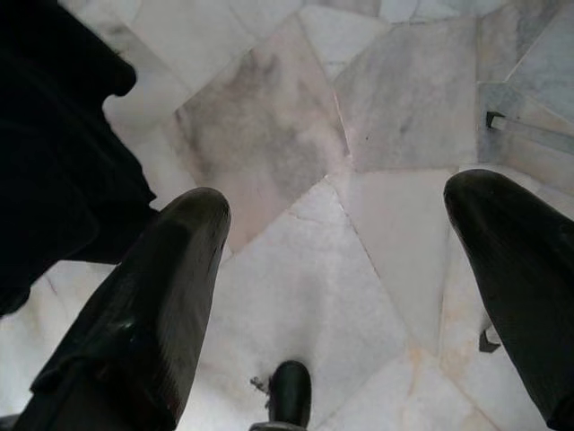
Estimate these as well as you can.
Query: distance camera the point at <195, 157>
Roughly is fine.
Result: 0.71 metres
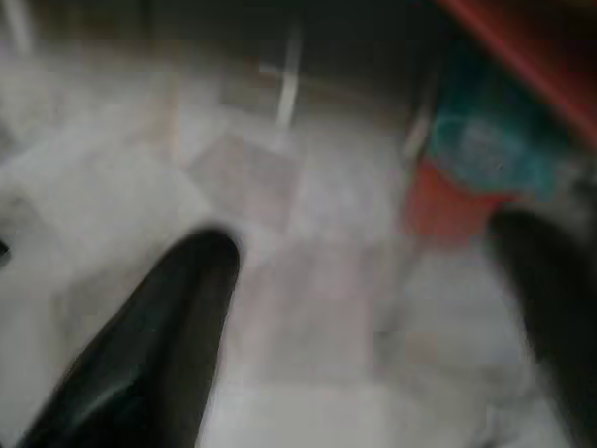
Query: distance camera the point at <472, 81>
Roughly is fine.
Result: 0.88 metres
